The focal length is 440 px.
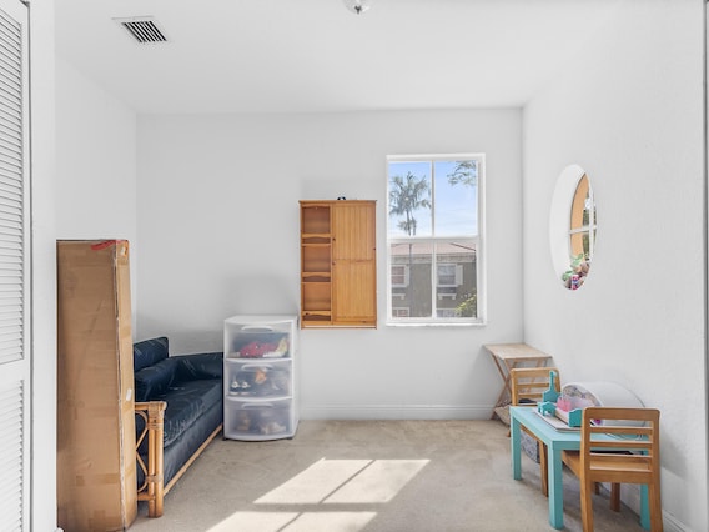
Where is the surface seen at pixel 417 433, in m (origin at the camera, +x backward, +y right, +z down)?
(-3.91, 0.56, 1.50)

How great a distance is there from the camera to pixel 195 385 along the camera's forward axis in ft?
12.3

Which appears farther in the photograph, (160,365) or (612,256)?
(160,365)

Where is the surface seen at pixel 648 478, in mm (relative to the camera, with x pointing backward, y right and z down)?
(-2210, 1470, 1065)

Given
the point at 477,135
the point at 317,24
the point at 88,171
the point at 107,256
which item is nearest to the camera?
the point at 107,256

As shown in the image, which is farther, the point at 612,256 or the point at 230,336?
the point at 230,336

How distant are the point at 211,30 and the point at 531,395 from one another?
11.3ft

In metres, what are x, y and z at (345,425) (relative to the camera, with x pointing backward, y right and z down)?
(-4.15, -0.09, 1.52)

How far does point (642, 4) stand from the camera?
99.4 inches

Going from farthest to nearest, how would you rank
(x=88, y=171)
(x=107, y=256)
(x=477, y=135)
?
(x=477, y=135), (x=88, y=171), (x=107, y=256)

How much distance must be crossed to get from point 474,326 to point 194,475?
9.14 ft

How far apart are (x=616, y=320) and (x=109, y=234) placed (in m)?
4.02

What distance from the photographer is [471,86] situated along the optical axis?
12.5 feet

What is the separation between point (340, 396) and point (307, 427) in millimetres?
445

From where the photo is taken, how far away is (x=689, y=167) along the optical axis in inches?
86.5

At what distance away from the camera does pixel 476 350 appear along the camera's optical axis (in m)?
4.32

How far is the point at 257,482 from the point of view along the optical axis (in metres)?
3.01

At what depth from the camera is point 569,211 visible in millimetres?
3767

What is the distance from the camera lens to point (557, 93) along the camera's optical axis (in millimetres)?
3602

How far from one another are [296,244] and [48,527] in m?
2.88

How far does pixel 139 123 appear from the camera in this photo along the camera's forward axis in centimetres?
437

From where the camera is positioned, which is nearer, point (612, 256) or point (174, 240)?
point (612, 256)

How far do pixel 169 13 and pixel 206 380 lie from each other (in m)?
2.91
